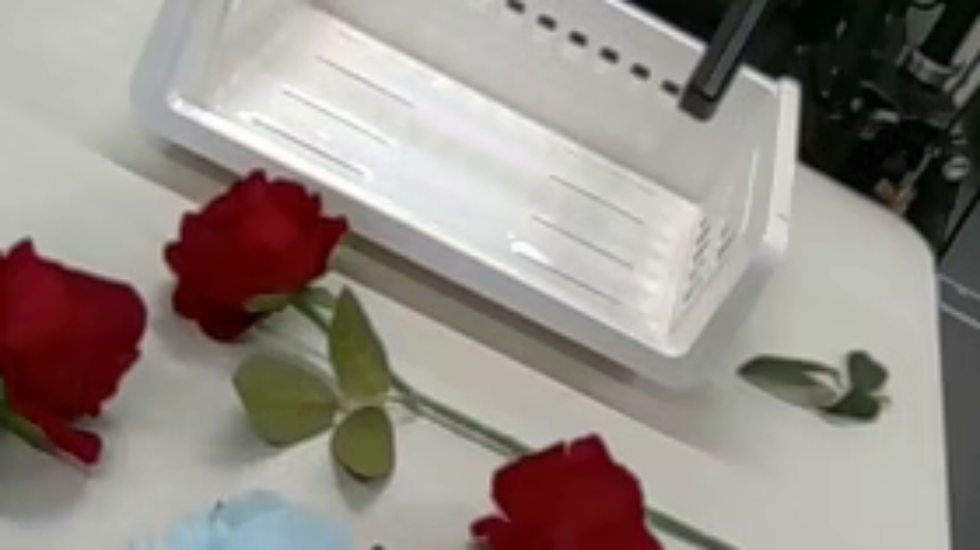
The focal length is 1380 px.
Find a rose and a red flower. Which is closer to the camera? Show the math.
Rose: at (558, 516), depth ~ 60.8 cm
Red flower: at (57, 345), depth ~ 54.9 cm
Depths: 54.9 < 60.8
Closer: red flower
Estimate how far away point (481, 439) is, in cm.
71.1
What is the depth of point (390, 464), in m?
0.663
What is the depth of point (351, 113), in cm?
89.4
